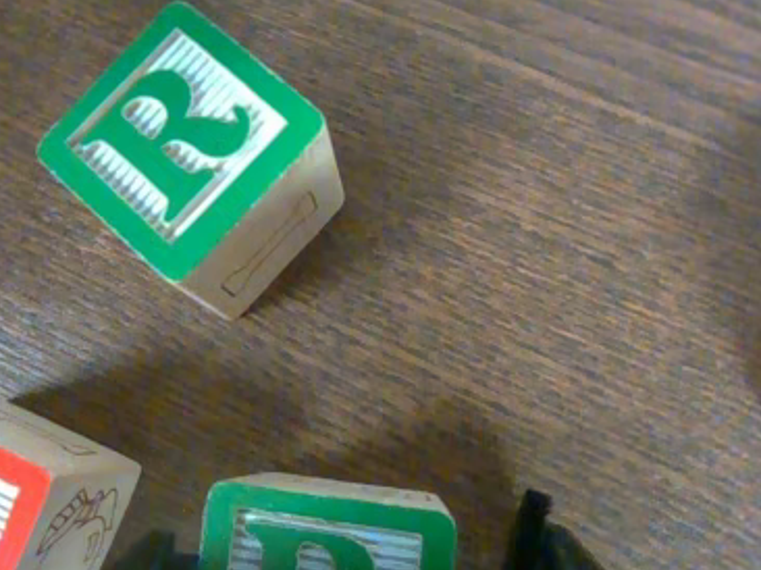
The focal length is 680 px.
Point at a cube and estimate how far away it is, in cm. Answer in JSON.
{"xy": [188, 148], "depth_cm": 9.1}
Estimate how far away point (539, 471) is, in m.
0.107
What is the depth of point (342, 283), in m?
0.116
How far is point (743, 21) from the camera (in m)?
0.114
